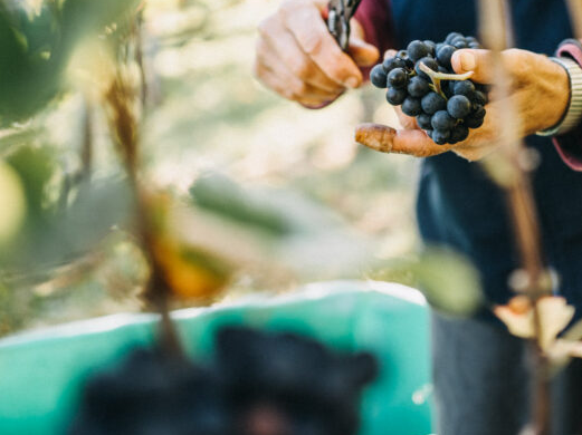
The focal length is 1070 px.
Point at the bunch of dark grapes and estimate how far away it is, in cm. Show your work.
Location: (433, 88)
Opposite edges: (396, 52), (477, 127)
Size in the image = √((477 − 396)² + (127 − 52)²) = 110 px
Real size ≈ 9.2 cm
Distance from the camera = focal length × real size / size in the image = 1070 × 9.2 / 110 = 89.5 cm
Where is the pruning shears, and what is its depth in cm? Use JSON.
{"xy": [347, 5], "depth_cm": 106.7}
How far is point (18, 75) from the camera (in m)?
0.433
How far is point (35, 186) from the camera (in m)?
0.424
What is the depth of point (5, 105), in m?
0.427
